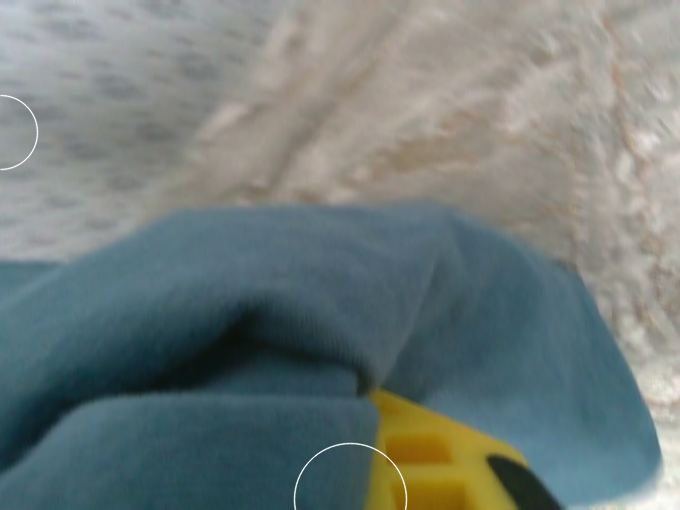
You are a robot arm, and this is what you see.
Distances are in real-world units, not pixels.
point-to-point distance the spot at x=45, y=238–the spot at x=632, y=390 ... 76.9 cm
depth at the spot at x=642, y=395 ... 23.5 cm
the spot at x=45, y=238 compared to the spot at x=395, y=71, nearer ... the spot at x=395, y=71
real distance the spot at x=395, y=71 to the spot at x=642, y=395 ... 28.2 cm
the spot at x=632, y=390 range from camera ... 22.7 cm
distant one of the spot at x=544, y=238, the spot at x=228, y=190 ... the spot at x=228, y=190
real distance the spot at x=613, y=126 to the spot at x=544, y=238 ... 7.5 cm
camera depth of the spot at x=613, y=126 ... 24.1 cm
